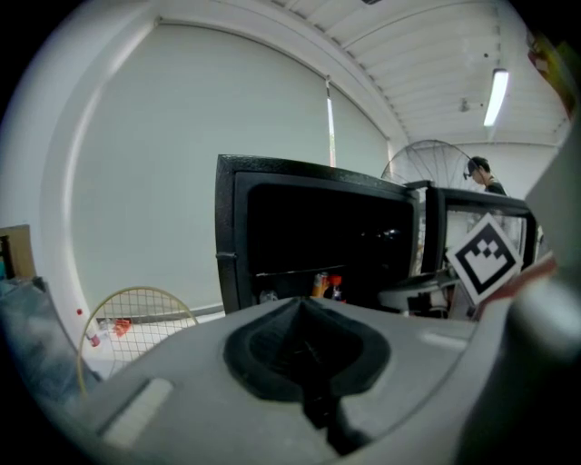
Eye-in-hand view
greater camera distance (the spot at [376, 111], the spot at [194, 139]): spot at [376, 111]
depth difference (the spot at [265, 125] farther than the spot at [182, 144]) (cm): 25
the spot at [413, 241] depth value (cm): 24
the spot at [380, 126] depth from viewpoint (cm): 183
